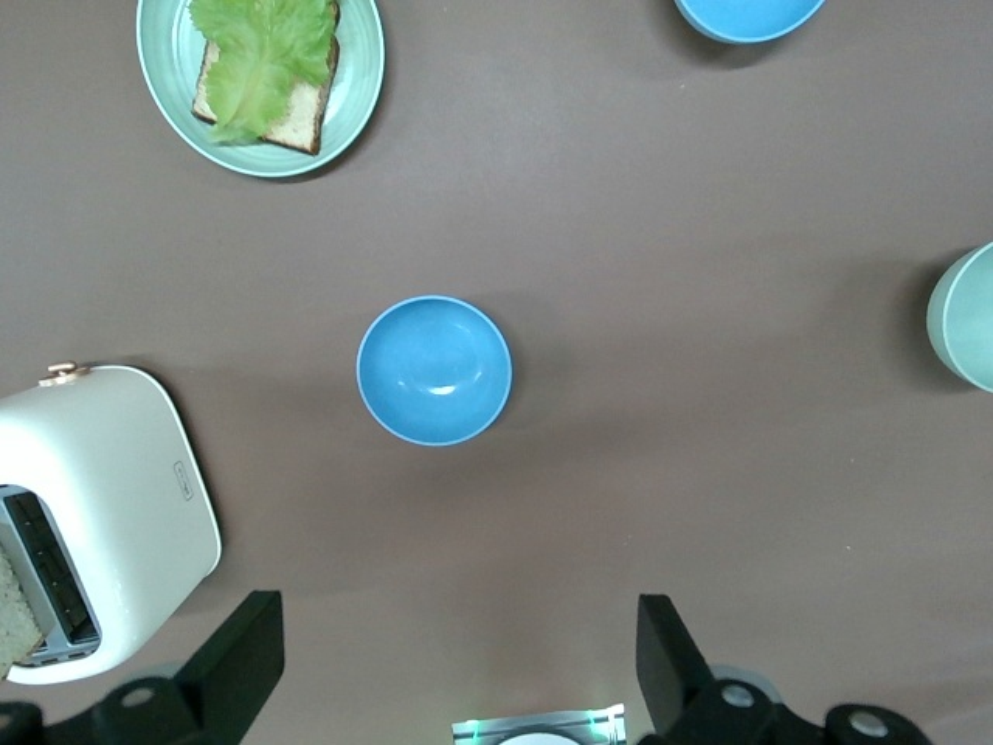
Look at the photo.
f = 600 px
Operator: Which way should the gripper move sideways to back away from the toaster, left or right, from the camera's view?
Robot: right
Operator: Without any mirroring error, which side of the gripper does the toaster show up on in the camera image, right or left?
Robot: left
